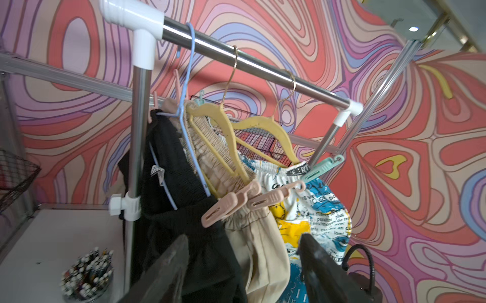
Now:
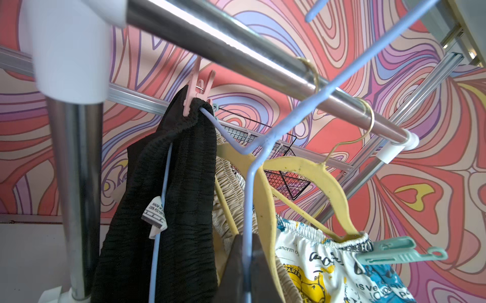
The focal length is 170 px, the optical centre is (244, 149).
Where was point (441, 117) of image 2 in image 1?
[408, 96]
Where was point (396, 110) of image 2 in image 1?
[371, 93]
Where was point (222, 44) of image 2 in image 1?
[198, 44]
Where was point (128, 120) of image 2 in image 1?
hidden
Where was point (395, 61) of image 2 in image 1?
[362, 51]
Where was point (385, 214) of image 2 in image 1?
[369, 186]
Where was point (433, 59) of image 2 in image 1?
[395, 47]
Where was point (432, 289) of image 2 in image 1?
[410, 244]
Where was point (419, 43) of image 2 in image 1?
[380, 34]
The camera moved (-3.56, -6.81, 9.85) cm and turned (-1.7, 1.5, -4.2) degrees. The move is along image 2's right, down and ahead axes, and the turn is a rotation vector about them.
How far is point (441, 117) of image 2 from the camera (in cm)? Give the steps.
Match in image 1: (408, 96)
Lens distortion: small
Without the rotation = (408, 96) rotated by (1.7, -1.5, 4.2) degrees = (404, 104)
Shift in x = 404 - 441 = -37 px
Pixels from centre = 404 - 244 = 160 px
Depth = (focal length * move right - pixels from centre * move ahead) / shift = (170 * (-3.56) - 160 * 9.85) / (-37) = (-605.2 - 1576) / (-37) = -2181.2 / (-37) = 59.0 cm
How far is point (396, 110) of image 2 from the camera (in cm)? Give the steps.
Match in image 1: (371, 93)
Lens distortion: small
Without the rotation = (371, 93) rotated by (1.7, -1.5, 4.2) degrees = (369, 98)
Shift in x = 369 - 396 = -27 px
Pixels from centre = 369 - 244 = 125 px
Depth = (focal length * move right - pixels from centre * move ahead) / shift = (170 * (-3.56) - 125 * 9.85) / (-27) = (-605.2 - 1231.25) / (-27) = -1836.45 / (-27) = 68.0 cm
